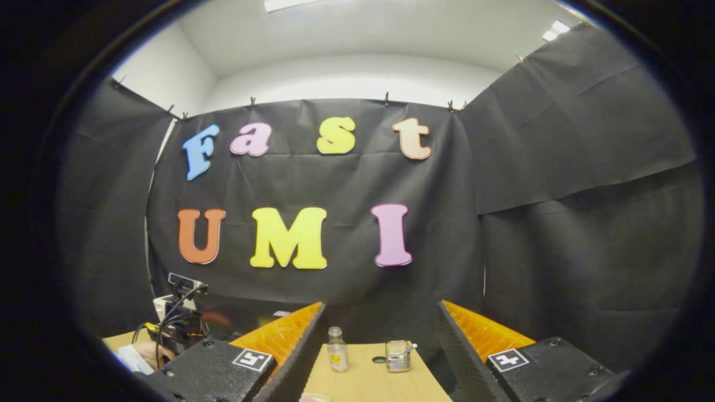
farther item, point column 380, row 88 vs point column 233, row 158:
Point column 380, row 88
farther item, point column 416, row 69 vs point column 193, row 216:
Point column 416, row 69
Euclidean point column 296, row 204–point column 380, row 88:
109.2 centimetres
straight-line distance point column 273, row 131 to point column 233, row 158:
26.7 centimetres
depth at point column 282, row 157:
103.5 centimetres
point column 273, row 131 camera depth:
107.3 centimetres
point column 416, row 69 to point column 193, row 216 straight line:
206.2 centimetres
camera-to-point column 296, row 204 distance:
97.8 centimetres
